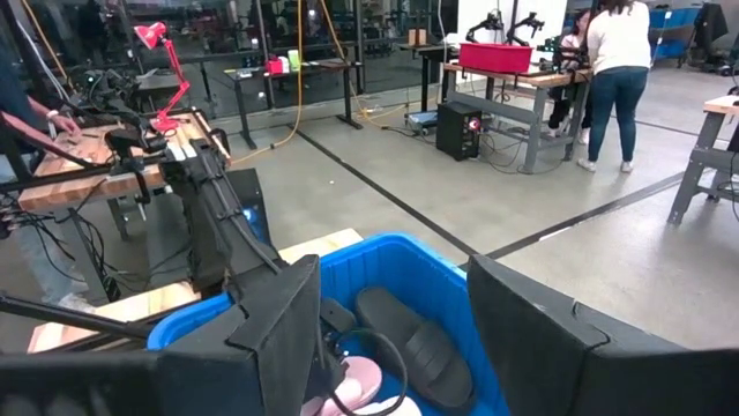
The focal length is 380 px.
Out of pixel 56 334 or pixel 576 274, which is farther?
pixel 576 274

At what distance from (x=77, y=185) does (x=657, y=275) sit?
117.83 inches

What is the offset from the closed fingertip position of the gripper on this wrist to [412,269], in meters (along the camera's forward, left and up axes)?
(0.581, -0.073, -0.100)

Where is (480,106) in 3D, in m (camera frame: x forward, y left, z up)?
(3.646, -1.105, 0.951)

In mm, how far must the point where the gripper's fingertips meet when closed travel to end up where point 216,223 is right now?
425

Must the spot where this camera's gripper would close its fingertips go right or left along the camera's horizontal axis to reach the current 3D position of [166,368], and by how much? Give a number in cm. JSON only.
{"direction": "left", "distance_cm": 2.9}

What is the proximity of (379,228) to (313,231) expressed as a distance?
48.6cm

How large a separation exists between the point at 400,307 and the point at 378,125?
4.571m

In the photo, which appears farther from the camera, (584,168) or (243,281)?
(584,168)

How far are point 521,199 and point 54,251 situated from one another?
2997 millimetres

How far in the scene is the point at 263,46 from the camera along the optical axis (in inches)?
194.84

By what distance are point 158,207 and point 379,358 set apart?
265.1 centimetres

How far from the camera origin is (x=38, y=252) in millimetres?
1651

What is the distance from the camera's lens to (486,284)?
96mm

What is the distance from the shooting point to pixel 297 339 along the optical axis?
0.251ft

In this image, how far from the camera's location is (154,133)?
1.509 m

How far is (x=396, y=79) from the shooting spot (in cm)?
604.1

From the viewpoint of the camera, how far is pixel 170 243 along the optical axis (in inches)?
92.46

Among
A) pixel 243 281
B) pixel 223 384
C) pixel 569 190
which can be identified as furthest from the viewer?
pixel 569 190

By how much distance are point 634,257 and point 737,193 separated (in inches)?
31.54

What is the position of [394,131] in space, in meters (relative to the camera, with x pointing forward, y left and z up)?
(4.771, -0.343, 0.933)

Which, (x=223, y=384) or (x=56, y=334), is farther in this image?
(x=56, y=334)

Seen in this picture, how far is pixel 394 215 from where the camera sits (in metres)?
2.932

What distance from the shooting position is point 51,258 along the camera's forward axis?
1.678 meters

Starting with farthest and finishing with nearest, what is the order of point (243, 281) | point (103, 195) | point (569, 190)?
point (569, 190)
point (103, 195)
point (243, 281)

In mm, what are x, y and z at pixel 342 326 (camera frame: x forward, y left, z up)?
(550, 36, -178)

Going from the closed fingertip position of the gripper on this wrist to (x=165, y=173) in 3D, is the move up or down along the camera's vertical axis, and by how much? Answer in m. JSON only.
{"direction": "up", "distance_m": 0.064}
